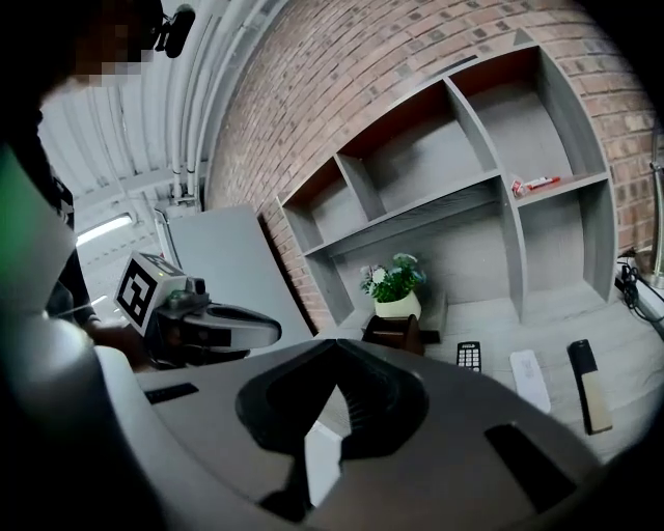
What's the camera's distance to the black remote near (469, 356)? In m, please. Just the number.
0.250

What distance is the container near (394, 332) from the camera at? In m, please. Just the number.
0.303

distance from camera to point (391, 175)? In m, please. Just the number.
0.420

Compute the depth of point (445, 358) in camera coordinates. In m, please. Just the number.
0.282

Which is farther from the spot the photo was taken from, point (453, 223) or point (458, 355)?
point (453, 223)

